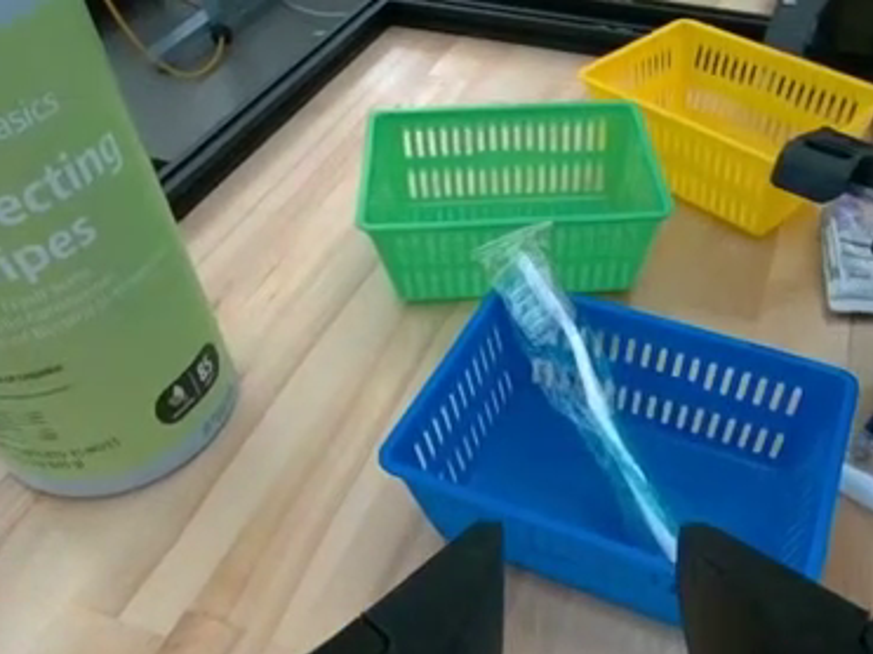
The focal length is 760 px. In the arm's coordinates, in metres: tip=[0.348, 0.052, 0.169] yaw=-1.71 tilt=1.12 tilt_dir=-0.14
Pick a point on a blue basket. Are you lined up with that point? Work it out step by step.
Blue basket: at (737, 410)
Where the gripper would land if lowered straight down: below the picture
Gap right in the picture ≈ 0.080 m
Gap up in the picture ≈ 0.170 m
Picture right, in the arm's axes = (cos(yaw), sin(yaw)) = (cos(-1.71), sin(-1.71)) = (-0.139, -0.990)
Picture up, in the arm's axes = (-sin(yaw), cos(yaw)) = (0.990, -0.139)
Move = gap right × picture right + gap up × picture up = 0.080 × (-0.139, -0.990) + 0.170 × (0.990, -0.139) = (0.157, -0.103) m
Target = tip + move = (0.348, 0.052) + (0.157, -0.103) = (0.505, -0.051) m
Length of the move = √(0.157² + (-0.103)²) = 0.188 m
Lined up (within 0.02 m)? 0.188 ≥ 0.02, so no
